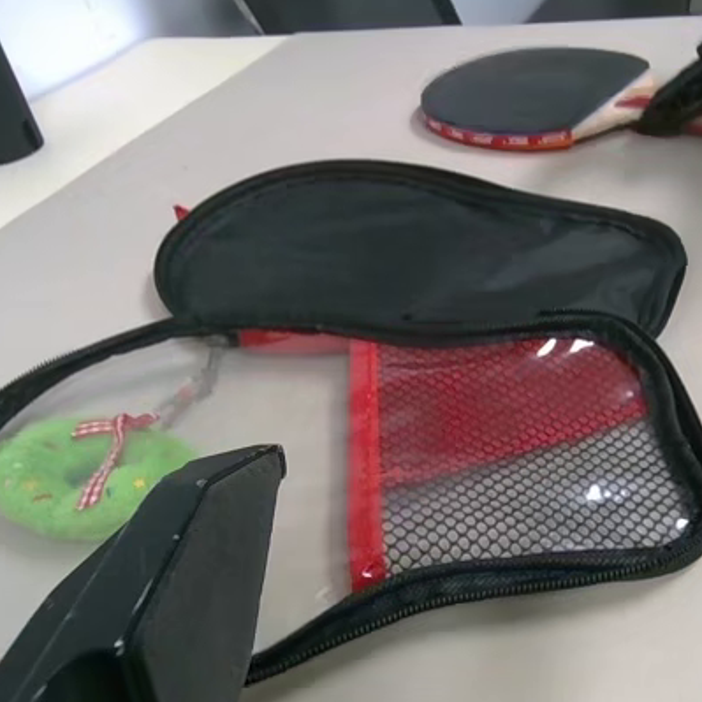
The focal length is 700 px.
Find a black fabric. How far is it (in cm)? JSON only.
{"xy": [359, 243], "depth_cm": 37.4}
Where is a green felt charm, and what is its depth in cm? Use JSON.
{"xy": [36, 472], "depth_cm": 25.1}
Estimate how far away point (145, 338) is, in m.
0.304
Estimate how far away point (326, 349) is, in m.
0.304
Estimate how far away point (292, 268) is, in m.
0.358
